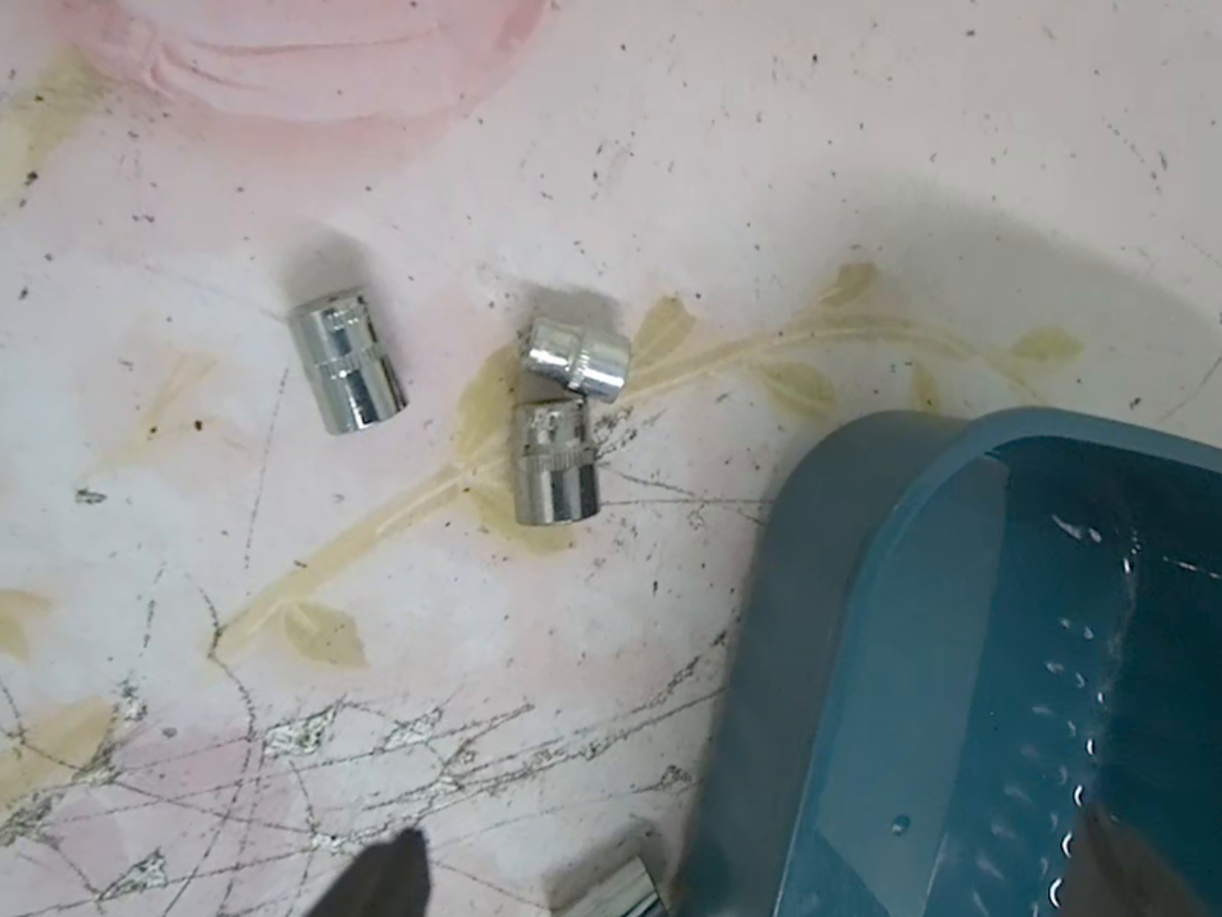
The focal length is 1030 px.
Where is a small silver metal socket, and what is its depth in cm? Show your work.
Position in the image: (360, 396)
Edges: (322, 298), (369, 423)
Apparent size = sqrt((369 - 322)^2 + (423 - 298)^2) = 134 px
True size: about 2.6 cm
Distance = focal length * true size / apparent size = 1030 * 2.6 / 134 = 20.0 cm
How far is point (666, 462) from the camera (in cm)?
26.3
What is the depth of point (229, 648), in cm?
22.1
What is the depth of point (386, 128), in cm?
22.6
